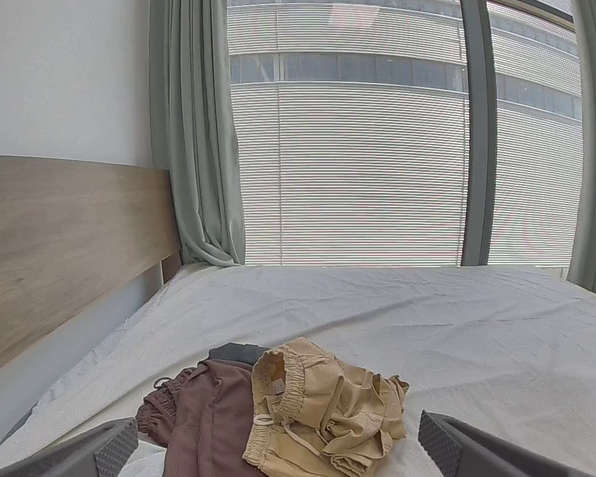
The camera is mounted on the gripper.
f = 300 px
i need the depth for point (211,273)
A rough figure will do. Reply in plain English. Answer: The depth is 131 cm.
Looking at this photo, what's the depth of point (511,376)? A rough figure will do. Reply in plain English. Answer: Looks like 56 cm.
camera to point (42,428) distance pls
A rough figure will do. Reply in plain English. Answer: About 35 cm from the camera.
Between point (430,13) and point (91,183), which is at greater depth? Reply in plain English. Answer: The farther one is point (430,13).
